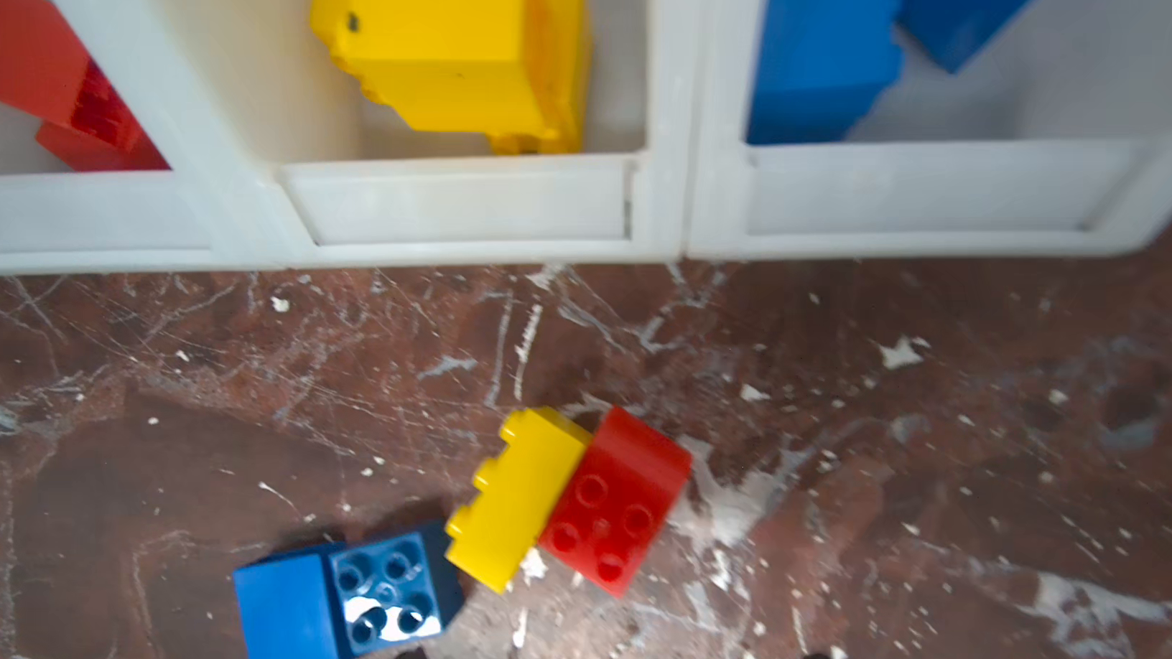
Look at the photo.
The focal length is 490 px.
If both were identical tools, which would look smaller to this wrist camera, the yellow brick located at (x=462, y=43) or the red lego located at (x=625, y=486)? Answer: the red lego
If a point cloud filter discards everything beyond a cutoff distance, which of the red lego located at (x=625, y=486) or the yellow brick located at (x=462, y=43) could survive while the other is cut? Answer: the yellow brick
